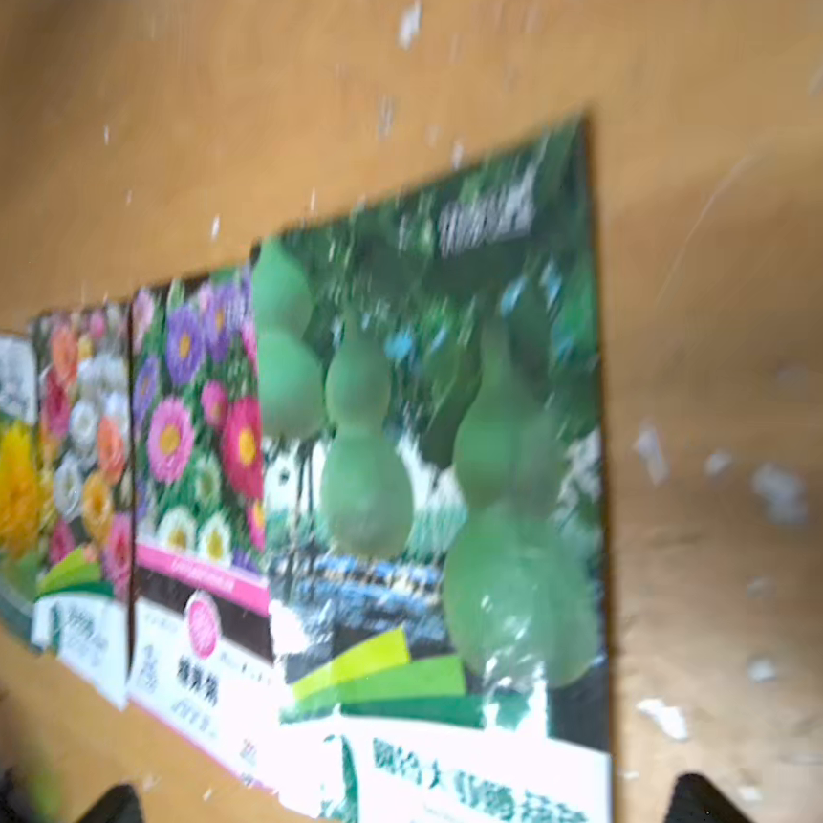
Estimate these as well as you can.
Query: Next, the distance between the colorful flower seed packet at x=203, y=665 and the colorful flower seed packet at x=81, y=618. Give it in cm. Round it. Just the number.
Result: 12
